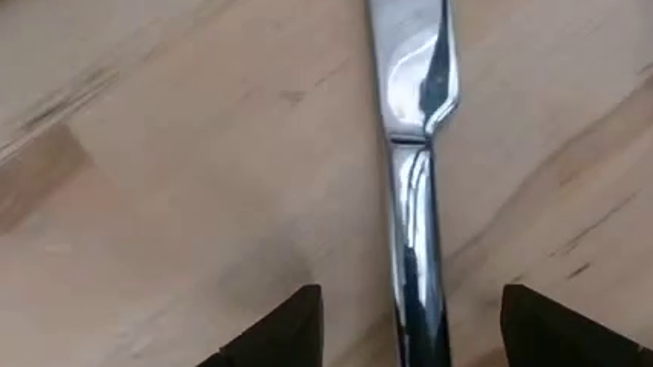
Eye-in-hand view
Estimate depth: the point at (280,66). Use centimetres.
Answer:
Approximately 11.0 centimetres.
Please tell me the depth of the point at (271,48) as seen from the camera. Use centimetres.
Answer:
It's 11.1 centimetres away.
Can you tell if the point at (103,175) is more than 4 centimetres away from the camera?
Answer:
yes
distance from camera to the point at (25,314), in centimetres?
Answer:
That's 10.1 centimetres.
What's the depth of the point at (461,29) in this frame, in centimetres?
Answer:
About 11.2 centimetres.
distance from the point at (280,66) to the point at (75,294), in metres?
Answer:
I'd say 0.063 metres.
